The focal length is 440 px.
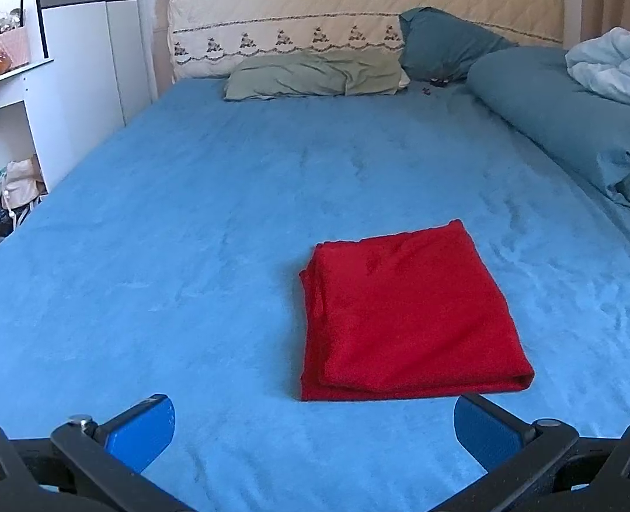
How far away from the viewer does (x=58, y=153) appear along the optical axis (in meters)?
1.130

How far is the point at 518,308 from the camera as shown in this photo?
0.489 meters

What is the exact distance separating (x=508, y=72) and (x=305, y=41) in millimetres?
945

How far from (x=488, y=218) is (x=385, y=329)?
0.354 m

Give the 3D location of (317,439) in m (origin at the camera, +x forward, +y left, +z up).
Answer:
(0.353, -0.003, -0.158)

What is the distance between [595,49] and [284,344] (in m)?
1.048

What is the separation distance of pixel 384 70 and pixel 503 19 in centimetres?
77.5

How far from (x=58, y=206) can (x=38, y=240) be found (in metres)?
0.134

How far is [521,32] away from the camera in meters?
1.670

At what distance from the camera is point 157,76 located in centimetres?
191.4

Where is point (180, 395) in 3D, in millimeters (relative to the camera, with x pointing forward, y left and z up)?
(395, 132, -134)

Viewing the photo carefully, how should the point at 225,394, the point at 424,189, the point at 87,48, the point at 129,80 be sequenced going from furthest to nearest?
the point at 129,80 → the point at 87,48 → the point at 424,189 → the point at 225,394

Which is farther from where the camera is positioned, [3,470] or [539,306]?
[539,306]

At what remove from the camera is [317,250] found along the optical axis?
0.573m

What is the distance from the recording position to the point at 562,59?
1128 millimetres

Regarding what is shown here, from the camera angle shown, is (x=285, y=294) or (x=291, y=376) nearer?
(x=291, y=376)

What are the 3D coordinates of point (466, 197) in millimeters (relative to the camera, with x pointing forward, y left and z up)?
(751, -272, 109)

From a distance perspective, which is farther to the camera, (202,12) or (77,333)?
(202,12)

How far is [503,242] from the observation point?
2.039 ft

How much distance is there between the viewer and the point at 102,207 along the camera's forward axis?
2.499 ft

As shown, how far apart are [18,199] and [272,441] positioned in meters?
1.148

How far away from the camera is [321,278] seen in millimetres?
525

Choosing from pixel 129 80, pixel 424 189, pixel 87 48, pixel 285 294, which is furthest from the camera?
pixel 129 80
